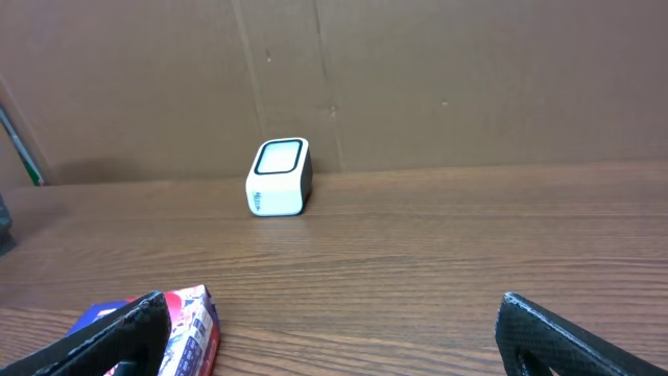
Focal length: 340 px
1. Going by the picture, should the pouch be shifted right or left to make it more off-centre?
left
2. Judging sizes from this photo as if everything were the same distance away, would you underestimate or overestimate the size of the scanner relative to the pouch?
underestimate
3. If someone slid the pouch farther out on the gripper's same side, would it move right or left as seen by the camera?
left
